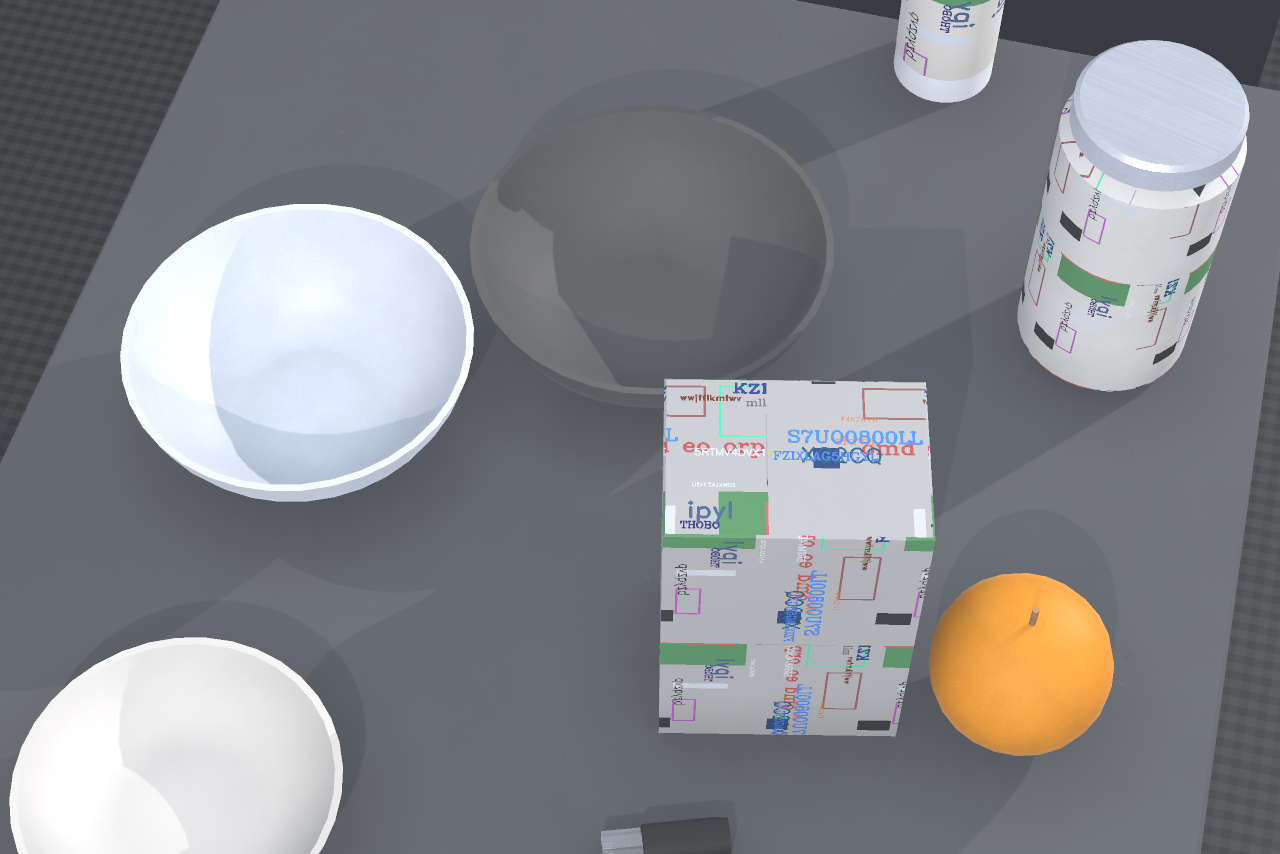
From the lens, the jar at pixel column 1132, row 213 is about 916 millimeters away.
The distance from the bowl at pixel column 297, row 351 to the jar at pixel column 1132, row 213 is 354 millimeters.
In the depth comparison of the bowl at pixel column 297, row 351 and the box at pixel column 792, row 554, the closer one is the box.
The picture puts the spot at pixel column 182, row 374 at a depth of 1003 millimeters.
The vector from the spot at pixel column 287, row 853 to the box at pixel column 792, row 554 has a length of 228 millimeters.
